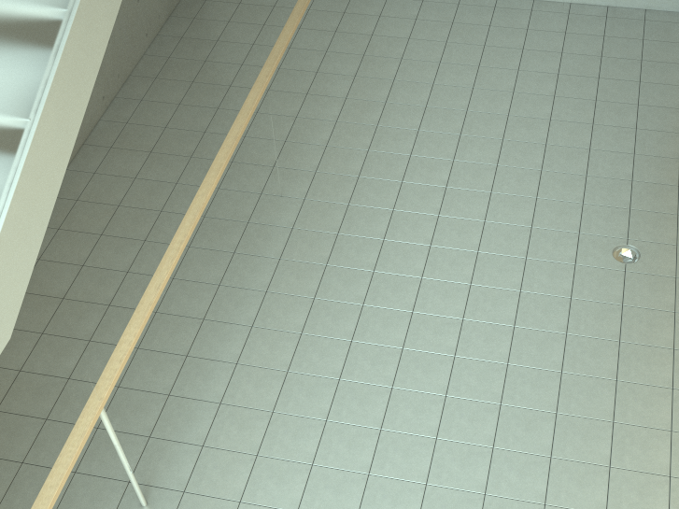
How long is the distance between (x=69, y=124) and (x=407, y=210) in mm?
2889

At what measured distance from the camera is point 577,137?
6.57m

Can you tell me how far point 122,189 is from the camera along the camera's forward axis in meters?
6.31

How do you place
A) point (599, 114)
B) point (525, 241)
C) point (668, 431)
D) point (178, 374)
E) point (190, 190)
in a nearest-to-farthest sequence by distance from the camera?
point (668, 431), point (178, 374), point (525, 241), point (190, 190), point (599, 114)

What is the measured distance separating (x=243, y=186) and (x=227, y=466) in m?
2.51

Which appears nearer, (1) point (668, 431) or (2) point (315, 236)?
(1) point (668, 431)

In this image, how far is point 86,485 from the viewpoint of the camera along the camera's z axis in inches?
168

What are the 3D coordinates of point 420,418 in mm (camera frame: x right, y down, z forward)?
(466, 903, 4536)

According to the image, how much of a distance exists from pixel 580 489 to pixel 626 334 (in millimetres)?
1235

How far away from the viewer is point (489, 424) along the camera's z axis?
4.48 metres

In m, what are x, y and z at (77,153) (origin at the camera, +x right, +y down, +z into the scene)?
(-1.98, -0.71, 6.67)

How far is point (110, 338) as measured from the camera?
5.14 metres

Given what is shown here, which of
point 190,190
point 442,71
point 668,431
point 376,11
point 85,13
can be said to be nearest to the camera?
point 85,13

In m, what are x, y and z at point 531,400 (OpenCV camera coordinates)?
(1.12, 0.81, 4.61)

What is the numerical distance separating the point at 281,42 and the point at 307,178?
0.88m

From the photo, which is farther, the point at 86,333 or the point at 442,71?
the point at 442,71

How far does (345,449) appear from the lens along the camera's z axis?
14.4 feet

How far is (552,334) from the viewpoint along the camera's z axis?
16.4 feet

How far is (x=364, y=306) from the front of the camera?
17.3 ft

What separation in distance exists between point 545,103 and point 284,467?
3.96 meters

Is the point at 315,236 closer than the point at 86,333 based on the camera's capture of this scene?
No

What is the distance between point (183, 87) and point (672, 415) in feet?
15.6

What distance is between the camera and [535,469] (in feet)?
13.9
